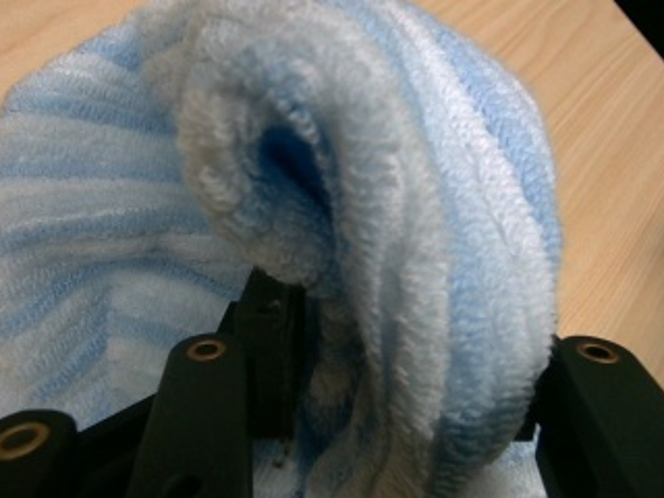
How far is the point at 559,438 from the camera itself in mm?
68

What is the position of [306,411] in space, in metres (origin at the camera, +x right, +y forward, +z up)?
(-0.006, 0.096, -0.035)

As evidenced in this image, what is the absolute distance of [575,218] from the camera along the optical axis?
0.224 m

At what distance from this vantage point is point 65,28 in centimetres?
15.7

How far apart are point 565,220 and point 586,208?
0.062 ft

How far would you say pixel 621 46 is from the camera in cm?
28.7

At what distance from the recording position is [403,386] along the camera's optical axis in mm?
69

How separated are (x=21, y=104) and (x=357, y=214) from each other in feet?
0.303

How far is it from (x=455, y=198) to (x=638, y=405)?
38mm

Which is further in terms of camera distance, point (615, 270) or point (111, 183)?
point (615, 270)

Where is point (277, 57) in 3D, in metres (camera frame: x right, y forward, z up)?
(-0.009, 0.070, 0.030)

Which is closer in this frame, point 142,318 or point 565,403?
point 565,403

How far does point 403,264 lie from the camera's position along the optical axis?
0.067 meters

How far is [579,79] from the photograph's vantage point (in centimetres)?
26.1

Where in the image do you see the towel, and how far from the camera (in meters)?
(104, 237), 0.106 meters

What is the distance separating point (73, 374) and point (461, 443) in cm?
8.4

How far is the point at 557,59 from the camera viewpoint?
26.0 centimetres

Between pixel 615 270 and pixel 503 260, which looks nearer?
pixel 503 260
